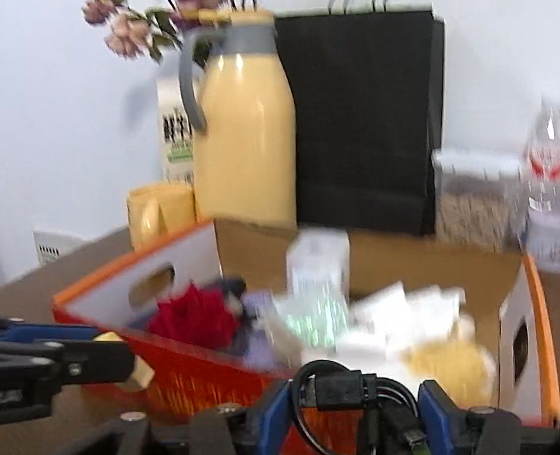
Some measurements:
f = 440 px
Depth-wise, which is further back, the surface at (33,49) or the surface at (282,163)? The surface at (33,49)
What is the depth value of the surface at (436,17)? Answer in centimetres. Approximately 55.2 centimetres
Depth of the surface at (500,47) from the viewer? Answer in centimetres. Approximately 57.4 centimetres
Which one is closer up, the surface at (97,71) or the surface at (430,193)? The surface at (430,193)
